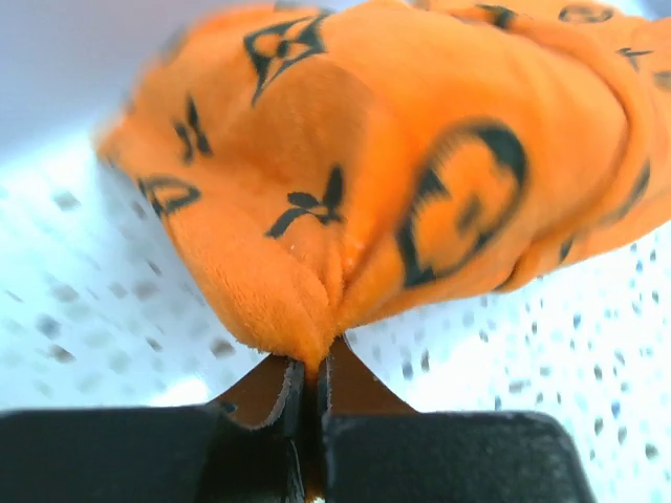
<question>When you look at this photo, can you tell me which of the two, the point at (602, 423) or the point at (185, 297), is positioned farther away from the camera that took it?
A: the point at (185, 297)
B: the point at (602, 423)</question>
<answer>B: the point at (602, 423)</answer>
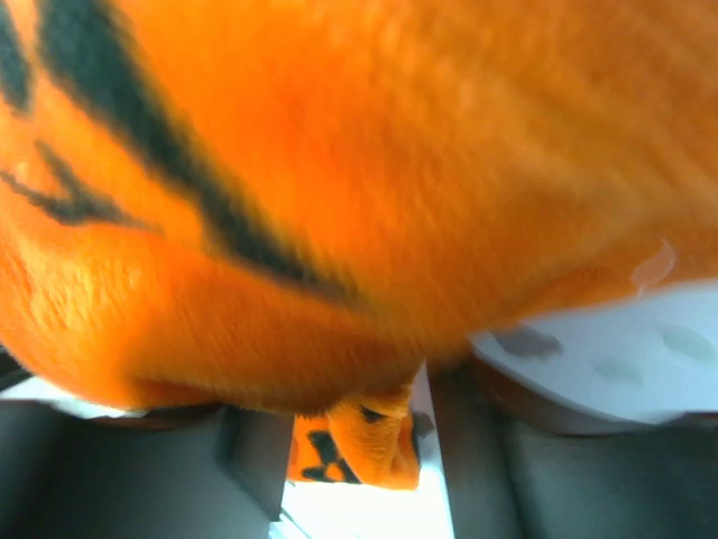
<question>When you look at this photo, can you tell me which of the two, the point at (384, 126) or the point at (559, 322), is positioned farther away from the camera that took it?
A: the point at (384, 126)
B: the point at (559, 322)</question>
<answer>B: the point at (559, 322)</answer>
